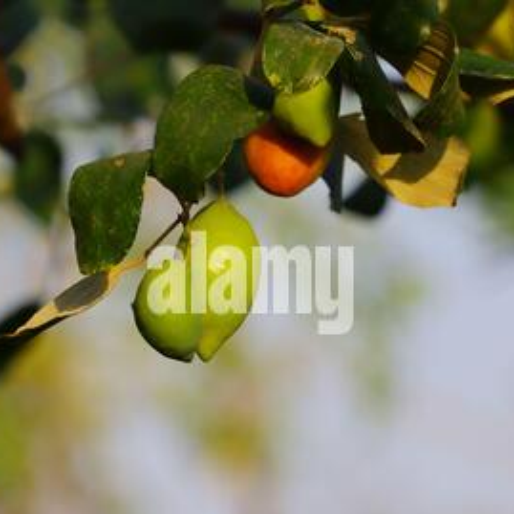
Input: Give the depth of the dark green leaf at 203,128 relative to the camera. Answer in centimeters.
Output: 64.1 centimeters
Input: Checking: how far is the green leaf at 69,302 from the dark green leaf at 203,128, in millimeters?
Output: 47 millimeters
